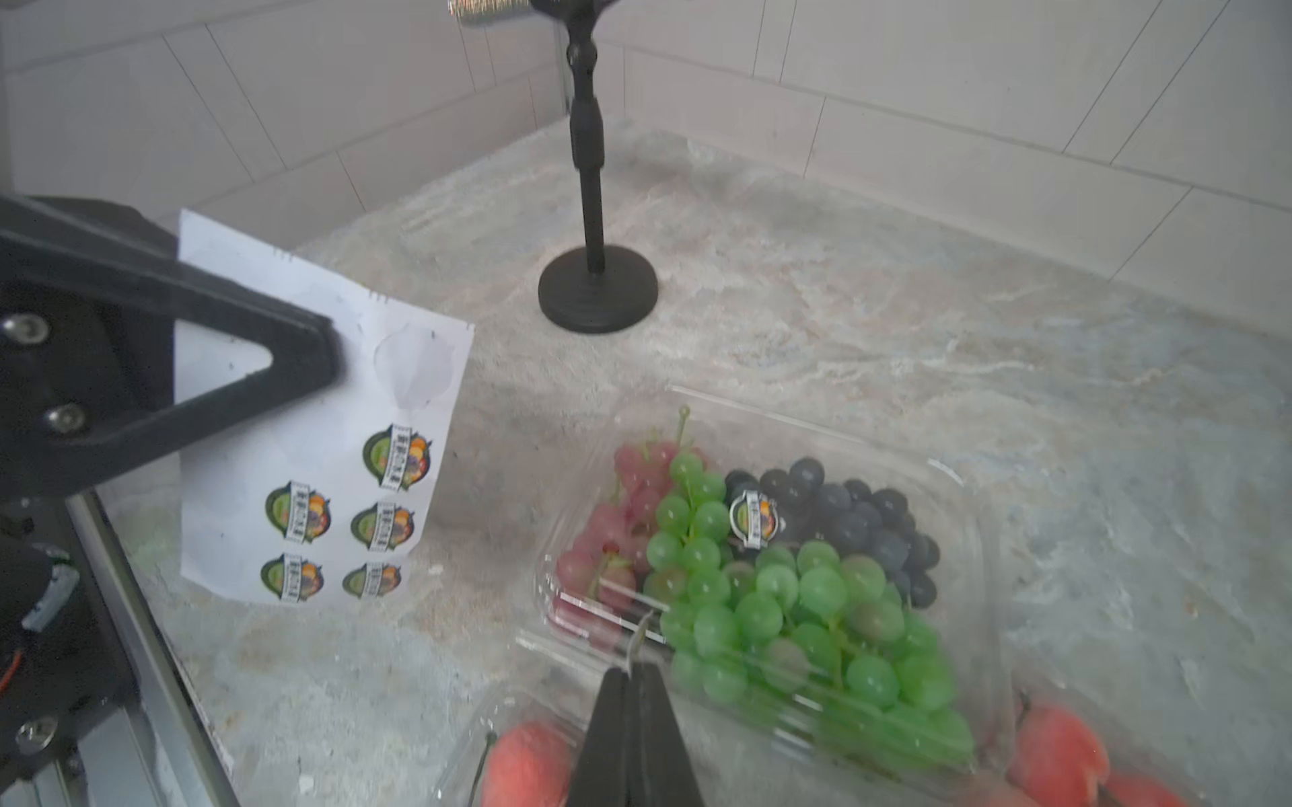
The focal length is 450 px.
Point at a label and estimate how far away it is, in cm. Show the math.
Position in the image: (401, 435)
Endpoints: (390, 490), (402, 426)
Apparent size = √((402 − 390)² + (490 − 426)²) = 65 px
Actual size ≈ 2.1 cm
Distance = focal length × actual size ÷ apparent size = 450 × 2.1 ÷ 65 = 14.5 cm
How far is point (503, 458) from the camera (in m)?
0.34
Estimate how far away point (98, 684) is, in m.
0.25
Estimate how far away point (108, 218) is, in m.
0.12
